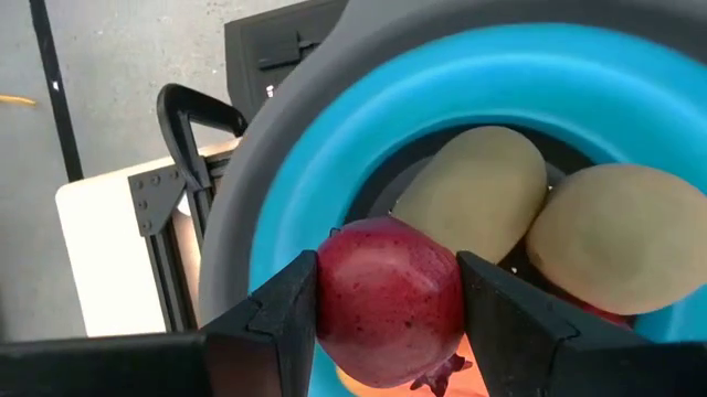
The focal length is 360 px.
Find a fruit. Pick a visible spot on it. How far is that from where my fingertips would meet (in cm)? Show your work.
Where the fingertips would meet: pixel (389, 264), depth ≈ 11.0 cm
Fruit: pixel (470, 202), depth ≈ 12.8 cm
Ahead = object depth - fingertip depth = 12.8 - 11.0 = 1.8 cm
Right of the fingertips ≈ 3.1 cm
Down from the fingertips ≈ -1.9 cm
Total distance = √(ahead² + right² + down²) = √(1.8² + 3.1² + (-1.9)²) = 4.1 cm
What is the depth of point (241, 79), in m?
0.710
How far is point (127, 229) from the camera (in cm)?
38.1
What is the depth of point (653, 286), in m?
0.106
